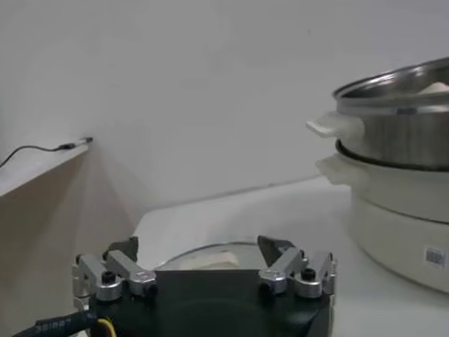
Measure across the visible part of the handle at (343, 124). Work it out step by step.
Physical span ≈ 7.2 cm
Edge pixels: (306, 123), (364, 126)
Apparent span = √((364 - 306)² + (126 - 123)²) = 58 px
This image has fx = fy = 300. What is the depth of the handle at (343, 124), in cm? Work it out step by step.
Distance = focal length · physical span / apparent span = 300 · 7.2 / 58 = 37.2 cm
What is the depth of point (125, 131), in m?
0.75
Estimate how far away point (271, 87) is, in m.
0.68
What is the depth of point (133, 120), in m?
0.74
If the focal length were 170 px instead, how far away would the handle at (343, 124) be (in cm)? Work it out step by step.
Distance = focal length · physical span / apparent span = 170 · 7.2 / 58 = 21.1 cm
